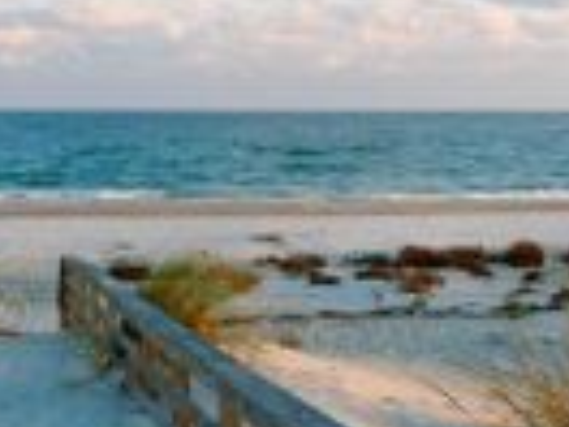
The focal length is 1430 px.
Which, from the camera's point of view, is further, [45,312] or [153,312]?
[45,312]

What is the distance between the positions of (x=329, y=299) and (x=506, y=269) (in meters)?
5.01

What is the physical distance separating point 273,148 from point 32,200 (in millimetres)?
36498

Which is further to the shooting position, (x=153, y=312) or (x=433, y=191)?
(x=433, y=191)

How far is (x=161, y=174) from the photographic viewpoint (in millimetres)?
52460

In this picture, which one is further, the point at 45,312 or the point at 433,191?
the point at 433,191

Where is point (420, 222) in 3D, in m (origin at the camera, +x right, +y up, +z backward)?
(2.75, -0.19, -31.42)

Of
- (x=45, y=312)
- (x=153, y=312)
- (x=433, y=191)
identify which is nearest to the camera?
(x=153, y=312)

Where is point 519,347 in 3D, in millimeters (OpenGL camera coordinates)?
(1935, -1142, -12764)

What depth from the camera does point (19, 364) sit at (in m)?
11.3

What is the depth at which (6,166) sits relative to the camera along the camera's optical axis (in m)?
58.2

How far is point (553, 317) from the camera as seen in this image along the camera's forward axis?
52.3ft

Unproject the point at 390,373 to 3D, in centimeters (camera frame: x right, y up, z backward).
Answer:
(81, -128, -1182)

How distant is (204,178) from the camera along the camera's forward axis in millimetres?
50331

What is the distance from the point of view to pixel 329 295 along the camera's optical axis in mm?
18294

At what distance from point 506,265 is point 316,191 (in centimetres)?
2107

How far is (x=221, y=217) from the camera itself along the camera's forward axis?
3173 cm

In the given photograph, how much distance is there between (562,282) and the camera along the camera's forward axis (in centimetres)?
2063

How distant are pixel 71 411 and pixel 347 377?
2504 millimetres

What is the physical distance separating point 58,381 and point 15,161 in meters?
51.7

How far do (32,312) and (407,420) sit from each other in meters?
7.22

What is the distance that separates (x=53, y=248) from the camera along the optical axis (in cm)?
2430

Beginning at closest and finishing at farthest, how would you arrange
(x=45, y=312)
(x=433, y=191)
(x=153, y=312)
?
(x=153, y=312)
(x=45, y=312)
(x=433, y=191)
